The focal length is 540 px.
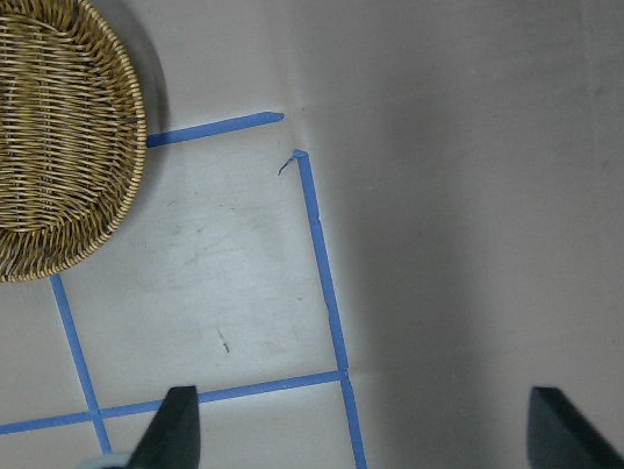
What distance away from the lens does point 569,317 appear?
0.48 metres

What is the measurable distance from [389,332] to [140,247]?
0.23 m

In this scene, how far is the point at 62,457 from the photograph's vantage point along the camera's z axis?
53.6cm

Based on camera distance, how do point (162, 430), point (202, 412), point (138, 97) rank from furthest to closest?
point (202, 412) → point (138, 97) → point (162, 430)

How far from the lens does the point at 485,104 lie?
43.9 centimetres

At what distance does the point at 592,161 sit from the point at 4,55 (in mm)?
489

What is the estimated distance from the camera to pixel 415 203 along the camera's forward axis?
0.46 metres

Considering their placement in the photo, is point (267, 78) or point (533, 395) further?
point (267, 78)

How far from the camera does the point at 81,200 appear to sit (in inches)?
18.32

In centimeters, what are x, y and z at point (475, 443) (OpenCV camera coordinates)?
(15.5, 19.8, 51.7)

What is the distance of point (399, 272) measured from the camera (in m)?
0.48

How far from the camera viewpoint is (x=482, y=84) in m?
0.43

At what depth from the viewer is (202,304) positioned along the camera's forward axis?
1.611 feet

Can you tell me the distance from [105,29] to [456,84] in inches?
10.74

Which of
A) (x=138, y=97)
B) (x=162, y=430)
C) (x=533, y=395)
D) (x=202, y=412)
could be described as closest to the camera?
(x=162, y=430)

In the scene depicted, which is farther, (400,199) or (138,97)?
(400,199)

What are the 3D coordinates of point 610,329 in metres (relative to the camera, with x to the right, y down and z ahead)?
(0.267, 0.085, 0.485)

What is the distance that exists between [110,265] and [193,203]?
96 mm

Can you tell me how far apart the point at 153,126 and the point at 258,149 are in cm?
8.9

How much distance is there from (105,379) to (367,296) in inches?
10.20

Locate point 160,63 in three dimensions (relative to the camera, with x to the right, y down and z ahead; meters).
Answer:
(-0.123, -0.139, 0.439)

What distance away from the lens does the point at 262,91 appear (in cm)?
44.2

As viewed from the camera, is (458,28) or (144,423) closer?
(458,28)
